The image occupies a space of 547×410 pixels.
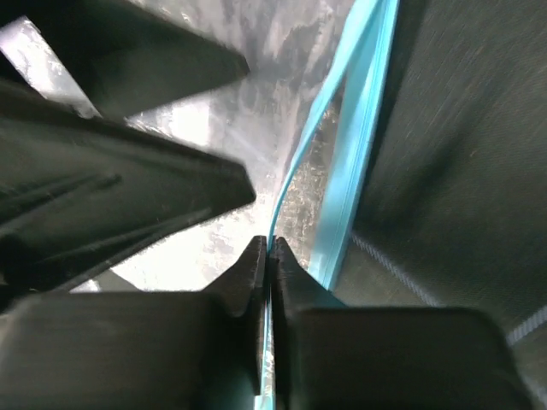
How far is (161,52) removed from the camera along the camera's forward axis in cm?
14.6

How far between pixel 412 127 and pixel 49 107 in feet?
0.34

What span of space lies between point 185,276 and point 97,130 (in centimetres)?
18.8

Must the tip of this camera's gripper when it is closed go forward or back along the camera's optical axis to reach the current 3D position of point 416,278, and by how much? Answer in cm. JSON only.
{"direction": "back", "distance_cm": 2.7}

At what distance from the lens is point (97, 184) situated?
3.28 inches

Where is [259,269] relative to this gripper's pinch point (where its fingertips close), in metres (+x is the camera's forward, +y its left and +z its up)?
(-0.049, 0.002, -0.002)

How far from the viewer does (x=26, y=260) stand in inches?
3.81

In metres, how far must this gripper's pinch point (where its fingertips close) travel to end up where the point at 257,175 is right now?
0.04

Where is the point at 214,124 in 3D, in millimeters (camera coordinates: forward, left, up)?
(187, 33, 45)

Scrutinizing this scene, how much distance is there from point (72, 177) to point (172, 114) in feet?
0.47

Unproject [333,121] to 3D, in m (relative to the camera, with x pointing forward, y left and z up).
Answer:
(0.133, -0.023, 0.033)

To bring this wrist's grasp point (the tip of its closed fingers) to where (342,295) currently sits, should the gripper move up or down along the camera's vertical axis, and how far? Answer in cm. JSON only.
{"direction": "down", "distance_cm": 2.2}

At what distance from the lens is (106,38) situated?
0.14 metres

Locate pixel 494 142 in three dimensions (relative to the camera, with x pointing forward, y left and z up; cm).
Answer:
(9.7, -6.4, 1.8)

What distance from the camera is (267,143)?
0.531 ft

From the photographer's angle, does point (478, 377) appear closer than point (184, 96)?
Yes

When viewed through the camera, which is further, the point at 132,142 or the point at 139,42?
the point at 139,42

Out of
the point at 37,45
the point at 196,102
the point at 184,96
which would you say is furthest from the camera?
the point at 37,45

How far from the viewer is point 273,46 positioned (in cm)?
14.7

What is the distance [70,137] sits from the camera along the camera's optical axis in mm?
73

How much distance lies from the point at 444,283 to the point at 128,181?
0.11m

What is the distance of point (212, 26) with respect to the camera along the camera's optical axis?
17.3 cm

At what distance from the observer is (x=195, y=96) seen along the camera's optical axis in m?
0.16

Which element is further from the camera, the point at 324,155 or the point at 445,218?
the point at 324,155

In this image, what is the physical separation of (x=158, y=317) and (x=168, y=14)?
21.2 centimetres

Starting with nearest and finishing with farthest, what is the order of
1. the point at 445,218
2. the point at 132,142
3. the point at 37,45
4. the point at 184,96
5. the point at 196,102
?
1. the point at 132,142
2. the point at 445,218
3. the point at 184,96
4. the point at 196,102
5. the point at 37,45

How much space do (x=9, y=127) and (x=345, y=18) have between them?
110mm
